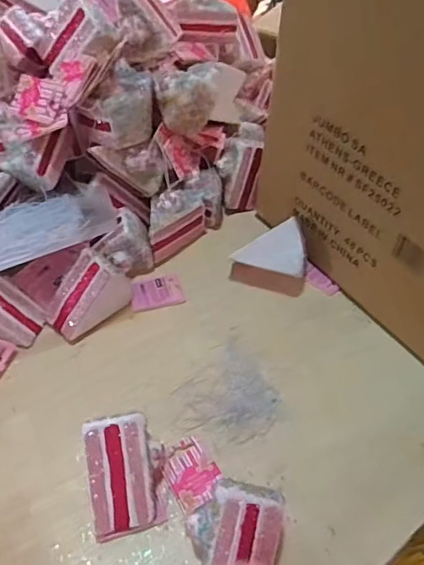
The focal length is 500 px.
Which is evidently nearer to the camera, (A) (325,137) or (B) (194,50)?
(A) (325,137)

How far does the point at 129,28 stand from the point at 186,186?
0.617 feet

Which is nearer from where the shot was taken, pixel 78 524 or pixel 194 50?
pixel 78 524

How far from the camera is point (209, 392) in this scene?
493 mm

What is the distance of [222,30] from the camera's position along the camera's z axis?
727 millimetres

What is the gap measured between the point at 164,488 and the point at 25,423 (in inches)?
5.75

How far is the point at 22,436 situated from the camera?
1.476 ft

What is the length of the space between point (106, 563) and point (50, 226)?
0.321 meters

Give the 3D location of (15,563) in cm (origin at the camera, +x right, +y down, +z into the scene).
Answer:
(-15.3, 22.1, 38.2)

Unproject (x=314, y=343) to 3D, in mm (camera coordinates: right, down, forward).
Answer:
(111, 67, 534)

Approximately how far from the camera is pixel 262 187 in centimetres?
65.5

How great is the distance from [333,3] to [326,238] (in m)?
0.237

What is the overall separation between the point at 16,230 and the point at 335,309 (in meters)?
0.359

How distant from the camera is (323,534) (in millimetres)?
402

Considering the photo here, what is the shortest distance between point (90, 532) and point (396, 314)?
14.95 inches

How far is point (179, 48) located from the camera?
2.282 ft

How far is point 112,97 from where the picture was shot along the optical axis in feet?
1.792

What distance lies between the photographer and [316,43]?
1.722 ft

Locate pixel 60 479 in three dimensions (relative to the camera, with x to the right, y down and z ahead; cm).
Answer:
(-13.1, 17.0, 42.4)

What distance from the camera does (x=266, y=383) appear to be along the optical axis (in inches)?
19.99

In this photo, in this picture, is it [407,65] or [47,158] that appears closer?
[407,65]

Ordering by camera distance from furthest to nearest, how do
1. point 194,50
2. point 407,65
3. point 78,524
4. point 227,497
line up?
1. point 194,50
2. point 407,65
3. point 78,524
4. point 227,497

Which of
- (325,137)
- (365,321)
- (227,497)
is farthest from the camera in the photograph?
(365,321)
